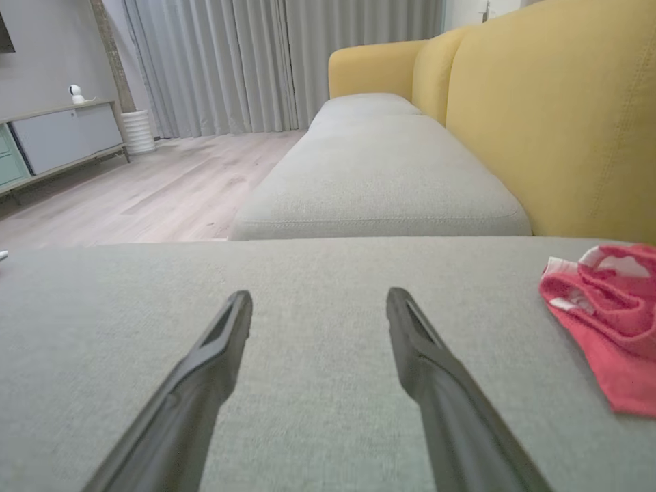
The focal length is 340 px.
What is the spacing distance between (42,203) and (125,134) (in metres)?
1.122

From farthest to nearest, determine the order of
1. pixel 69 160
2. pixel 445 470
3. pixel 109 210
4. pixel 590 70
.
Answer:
pixel 69 160 → pixel 109 210 → pixel 590 70 → pixel 445 470

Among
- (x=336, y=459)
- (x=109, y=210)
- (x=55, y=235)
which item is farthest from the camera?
(x=109, y=210)

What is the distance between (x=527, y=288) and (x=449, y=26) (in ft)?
10.418

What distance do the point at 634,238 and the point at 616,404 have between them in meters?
0.434

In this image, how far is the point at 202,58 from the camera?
3448 millimetres

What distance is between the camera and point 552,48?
61.8 cm

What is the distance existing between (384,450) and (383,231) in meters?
0.435

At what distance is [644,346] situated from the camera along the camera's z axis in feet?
0.660

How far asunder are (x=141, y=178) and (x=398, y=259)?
248.1 centimetres

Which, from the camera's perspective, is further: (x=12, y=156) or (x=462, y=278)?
(x=12, y=156)

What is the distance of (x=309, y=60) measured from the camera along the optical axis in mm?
3361

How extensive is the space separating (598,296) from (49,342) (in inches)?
17.72

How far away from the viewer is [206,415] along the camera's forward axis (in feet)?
0.224

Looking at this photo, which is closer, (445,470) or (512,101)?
(445,470)

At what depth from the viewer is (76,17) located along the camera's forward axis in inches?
105.70

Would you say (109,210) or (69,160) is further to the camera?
(69,160)

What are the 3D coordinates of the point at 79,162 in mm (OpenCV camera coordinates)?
(-1757, -595, 2335)

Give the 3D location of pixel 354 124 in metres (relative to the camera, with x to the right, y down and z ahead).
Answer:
(0.095, -0.444, 1.275)

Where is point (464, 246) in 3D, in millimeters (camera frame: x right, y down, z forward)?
(161, 1, 405)

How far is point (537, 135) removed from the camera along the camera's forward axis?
0.646m

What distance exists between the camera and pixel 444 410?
68mm

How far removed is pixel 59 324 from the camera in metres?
0.301
